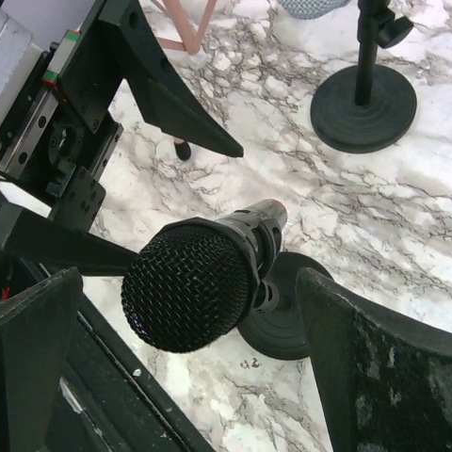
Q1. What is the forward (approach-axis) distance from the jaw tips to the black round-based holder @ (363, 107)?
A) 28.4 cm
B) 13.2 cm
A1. A

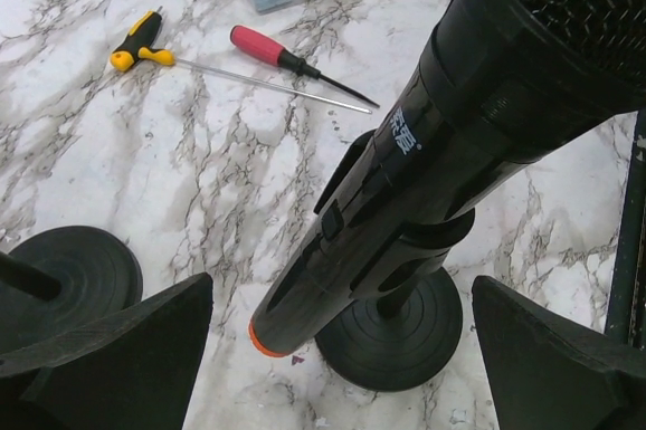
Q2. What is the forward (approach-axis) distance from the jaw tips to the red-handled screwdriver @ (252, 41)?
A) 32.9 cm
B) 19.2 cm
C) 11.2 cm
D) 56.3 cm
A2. A

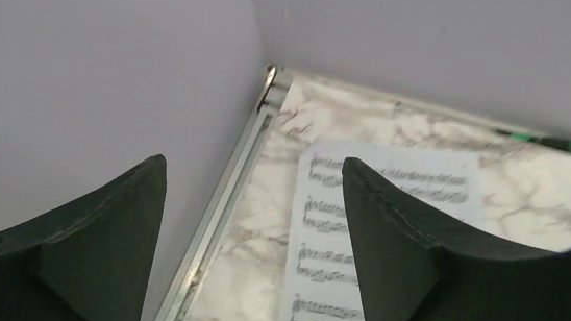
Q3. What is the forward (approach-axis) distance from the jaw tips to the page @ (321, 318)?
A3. 2.6 cm

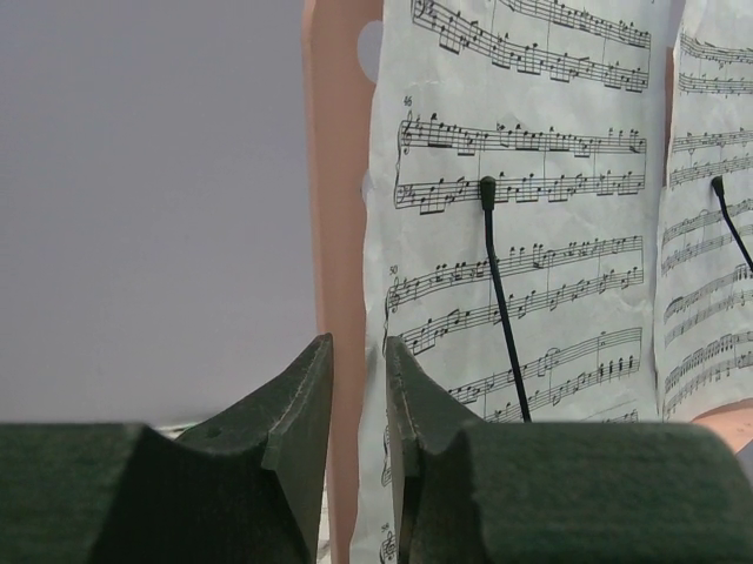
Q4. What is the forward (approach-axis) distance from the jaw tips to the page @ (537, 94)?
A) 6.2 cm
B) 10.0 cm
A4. B

